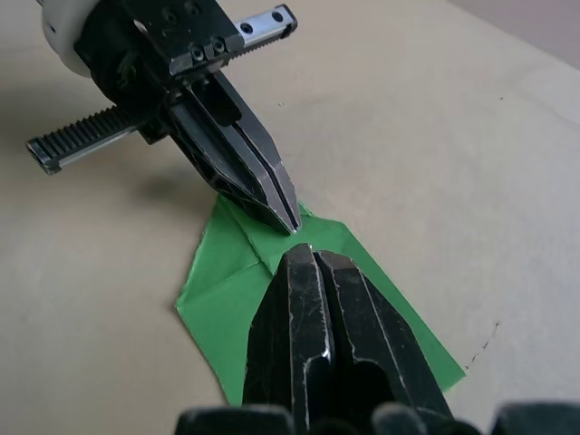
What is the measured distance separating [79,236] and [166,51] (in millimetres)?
87

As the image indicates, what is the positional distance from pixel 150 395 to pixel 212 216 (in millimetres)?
75

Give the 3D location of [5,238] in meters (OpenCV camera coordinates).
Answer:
(-0.122, 0.010, 0.150)

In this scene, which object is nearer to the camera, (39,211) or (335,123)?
(39,211)

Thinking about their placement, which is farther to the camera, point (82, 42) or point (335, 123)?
point (335, 123)

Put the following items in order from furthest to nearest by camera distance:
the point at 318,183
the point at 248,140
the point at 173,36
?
1. the point at 318,183
2. the point at 248,140
3. the point at 173,36

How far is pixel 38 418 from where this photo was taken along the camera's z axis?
114 millimetres

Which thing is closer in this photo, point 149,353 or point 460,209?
point 149,353

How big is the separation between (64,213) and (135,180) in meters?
0.034

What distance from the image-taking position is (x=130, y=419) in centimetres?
11.5

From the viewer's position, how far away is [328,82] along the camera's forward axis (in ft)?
0.702

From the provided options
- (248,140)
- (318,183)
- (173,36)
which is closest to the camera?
(173,36)

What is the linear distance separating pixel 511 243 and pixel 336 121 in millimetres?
104

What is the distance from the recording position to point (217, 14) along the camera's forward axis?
135 millimetres

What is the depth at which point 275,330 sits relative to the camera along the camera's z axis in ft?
0.209

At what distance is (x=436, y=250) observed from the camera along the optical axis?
0.152 meters

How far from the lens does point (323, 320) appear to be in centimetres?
6.4

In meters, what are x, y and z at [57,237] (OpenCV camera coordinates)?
(-0.101, 0.010, 0.152)

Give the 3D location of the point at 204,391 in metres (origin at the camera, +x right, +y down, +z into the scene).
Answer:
(-0.029, 0.060, 0.120)

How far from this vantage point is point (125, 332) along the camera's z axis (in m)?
0.130

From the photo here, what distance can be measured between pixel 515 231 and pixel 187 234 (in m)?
0.145

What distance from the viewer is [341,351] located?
6.1 cm
